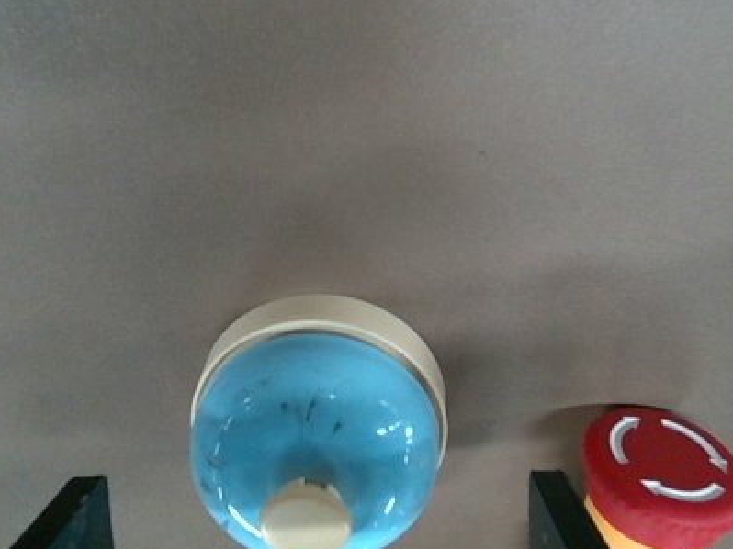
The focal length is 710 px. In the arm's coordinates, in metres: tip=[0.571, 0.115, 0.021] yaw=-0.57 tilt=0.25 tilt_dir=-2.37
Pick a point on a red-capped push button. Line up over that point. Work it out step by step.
Red-capped push button: at (665, 485)
Where the gripper would land: (319, 485)
Gap right in the image ≈ 0.079 m
Gap up in the image ≈ 0.002 m
Image right, in the arm's axes = (cos(yaw), sin(yaw)) = (cos(-0.57), sin(-0.57)) = (0.842, -0.540)
Image up, in the arm's axes = (-sin(yaw), cos(yaw)) = (0.540, 0.842)
Move = gap right · image right + gap up · image up = 0.079 · (0.842, -0.540) + 0.002 · (0.540, 0.842) = (0.068, -0.041) m
New position = tip + move = (0.571, 0.115) + (0.068, -0.041) = (0.639, 0.074) m
Distance to move = √(0.068² + (-0.041)²) = 0.079 m
Lined up before the move (within 0.02 m)? 0.079 ≥ 0.02, so no
